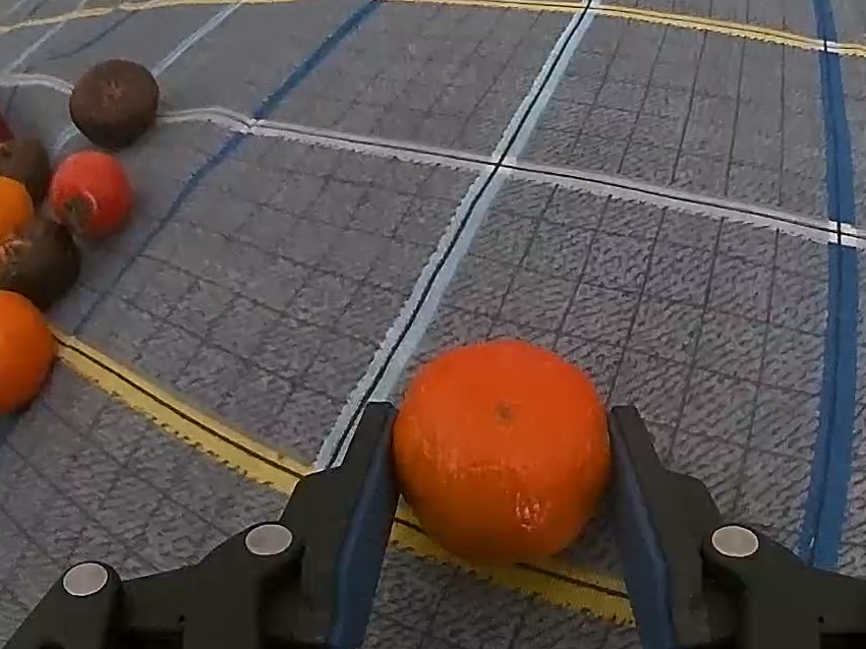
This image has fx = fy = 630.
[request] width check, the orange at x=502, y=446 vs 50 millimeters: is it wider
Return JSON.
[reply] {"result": false}
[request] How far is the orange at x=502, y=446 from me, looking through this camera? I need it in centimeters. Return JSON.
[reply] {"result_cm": 9.8}
